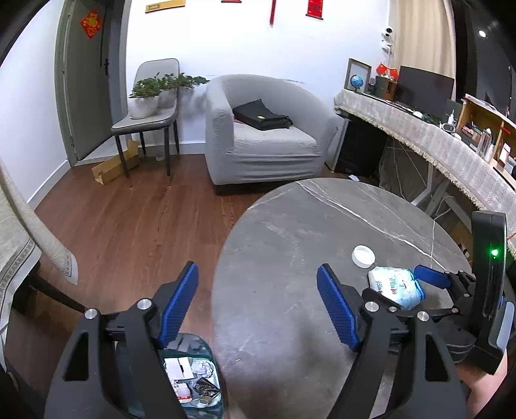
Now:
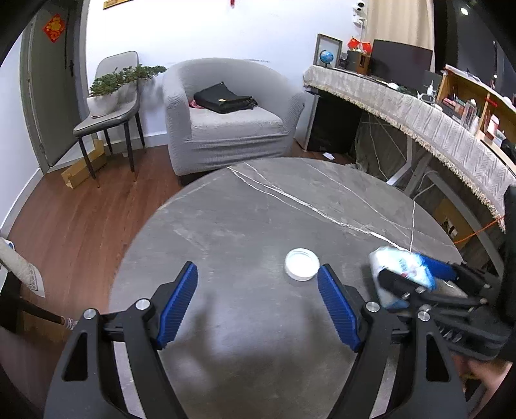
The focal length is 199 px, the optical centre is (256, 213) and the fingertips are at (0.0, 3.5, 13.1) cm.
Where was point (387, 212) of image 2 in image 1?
[414, 227]
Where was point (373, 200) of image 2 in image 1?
[404, 217]
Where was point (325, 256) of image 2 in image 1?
[376, 253]
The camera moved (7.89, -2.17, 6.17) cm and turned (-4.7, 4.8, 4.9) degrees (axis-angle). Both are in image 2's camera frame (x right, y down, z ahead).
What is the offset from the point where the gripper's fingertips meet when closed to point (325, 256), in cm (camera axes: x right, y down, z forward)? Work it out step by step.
Match in image 1: (376, 253)
Lens distortion: too large to triangulate
Depth by eye ≈ 19.2 cm
Right of the camera ≈ 7.0 cm
Down from the camera ≈ 4.4 cm
From the fingertips = (right, down, depth) - fingertips = (7.0, 4.4, 19.2) - (0.0, 3.5, 13.1) = (7.0, 0.9, 6.1) cm
Between the fingers? no
